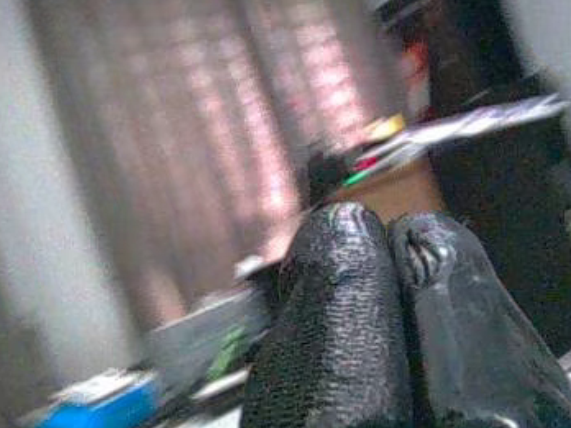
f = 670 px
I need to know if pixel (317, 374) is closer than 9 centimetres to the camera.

yes

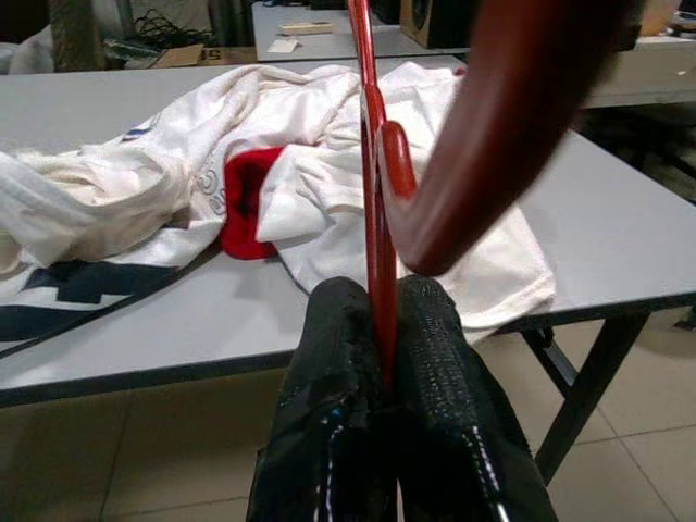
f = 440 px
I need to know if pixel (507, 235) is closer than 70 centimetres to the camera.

yes

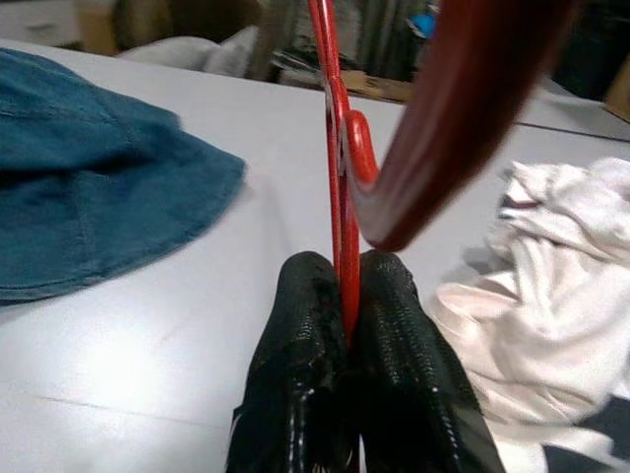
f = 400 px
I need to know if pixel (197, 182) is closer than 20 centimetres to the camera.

no

